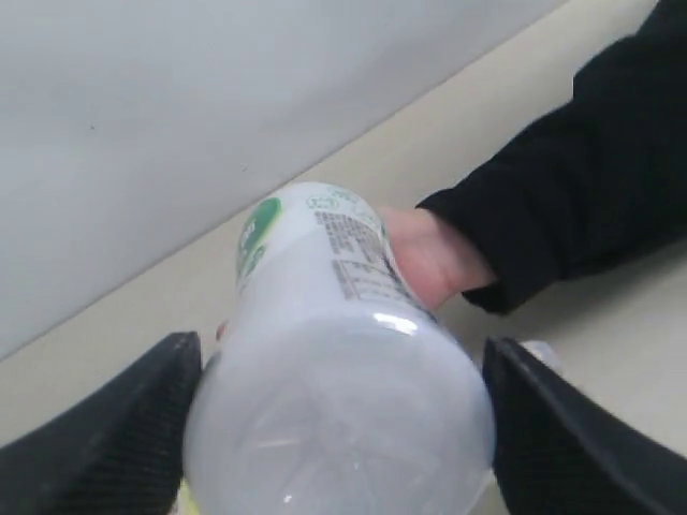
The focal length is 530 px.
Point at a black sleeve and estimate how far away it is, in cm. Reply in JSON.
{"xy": [583, 195], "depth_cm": 31.4}
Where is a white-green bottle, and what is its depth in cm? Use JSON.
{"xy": [339, 405], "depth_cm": 9.0}
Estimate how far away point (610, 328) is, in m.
0.388
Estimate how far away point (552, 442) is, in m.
0.086
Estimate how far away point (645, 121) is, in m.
0.317
